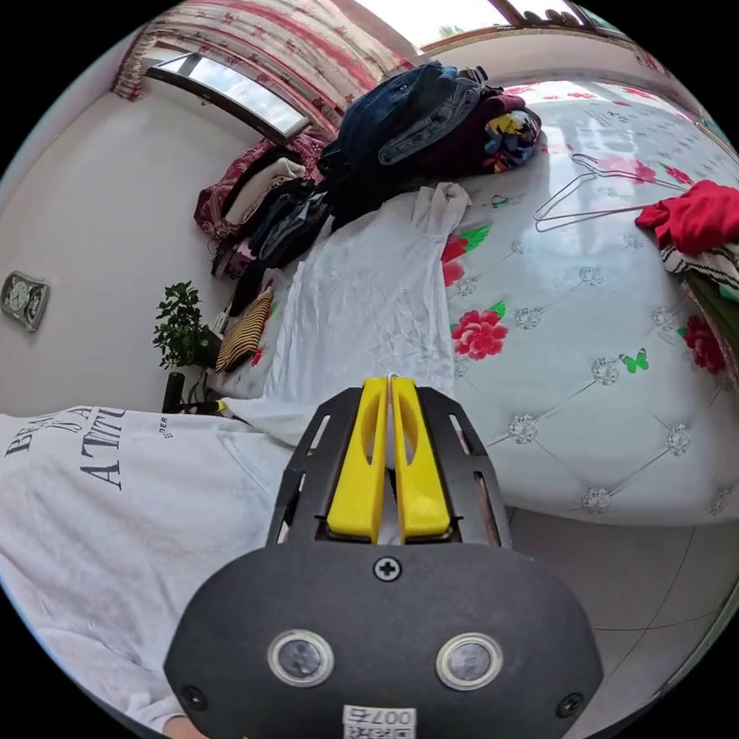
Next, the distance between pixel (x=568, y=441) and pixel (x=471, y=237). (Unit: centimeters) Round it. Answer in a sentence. I'd say 31 centimeters.
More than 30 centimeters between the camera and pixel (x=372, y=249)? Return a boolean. True
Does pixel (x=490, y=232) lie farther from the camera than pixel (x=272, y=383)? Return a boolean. False
